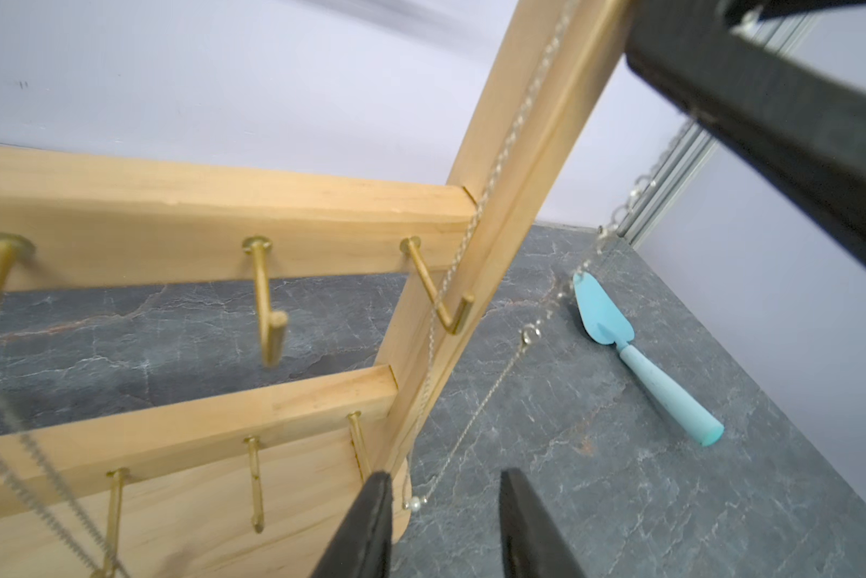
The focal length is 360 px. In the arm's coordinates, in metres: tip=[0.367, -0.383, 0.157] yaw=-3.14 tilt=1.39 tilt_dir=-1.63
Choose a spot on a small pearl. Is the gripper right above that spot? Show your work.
Small pearl: at (413, 505)
Where the gripper would land: below the picture
Offset right in the picture ≈ 0.028 m
Offset up in the picture ≈ 0.050 m
Picture right, in the arm's axes = (cos(yaw), sin(yaw)) = (cos(-3.14), sin(-3.14)) = (-1.000, -0.002)
Picture up, in the arm's axes = (-sin(yaw), cos(yaw)) = (0.002, -1.000)
Move = offset right × picture right + offset up × picture up = 0.028 × (-1.000, -0.002) + 0.050 × (0.002, -1.000) = (-0.028, -0.050) m
Target = tip + move = (0.367, -0.383) + (-0.028, -0.050) = (0.339, -0.433) m
Length of the move = √((-0.028)² + (-0.050)²) = 0.057 m
Lined up (within 0.02 m)? 0.057 ≥ 0.02, so no
